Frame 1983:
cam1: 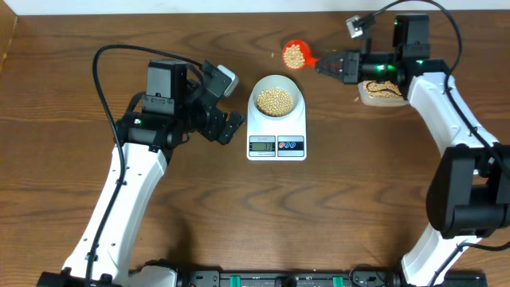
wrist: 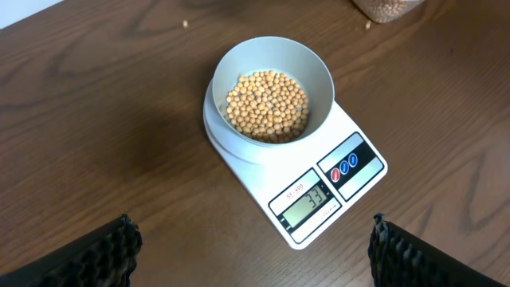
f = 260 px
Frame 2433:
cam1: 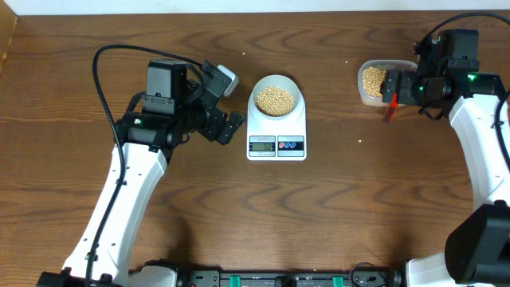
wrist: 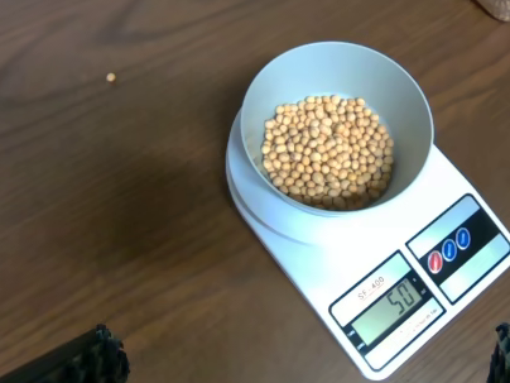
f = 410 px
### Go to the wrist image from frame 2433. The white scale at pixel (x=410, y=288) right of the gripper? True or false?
True.

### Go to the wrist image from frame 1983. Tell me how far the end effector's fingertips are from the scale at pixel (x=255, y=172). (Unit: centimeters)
19.1 cm.

